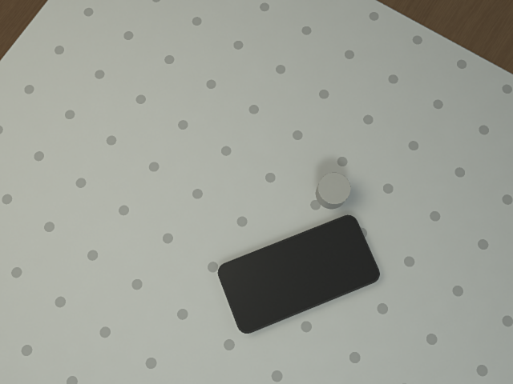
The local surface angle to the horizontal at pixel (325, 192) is 0°.
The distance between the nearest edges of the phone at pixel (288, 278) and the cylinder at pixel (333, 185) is 10 mm.
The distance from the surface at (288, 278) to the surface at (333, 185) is 101 mm.
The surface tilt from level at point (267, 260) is 0°.
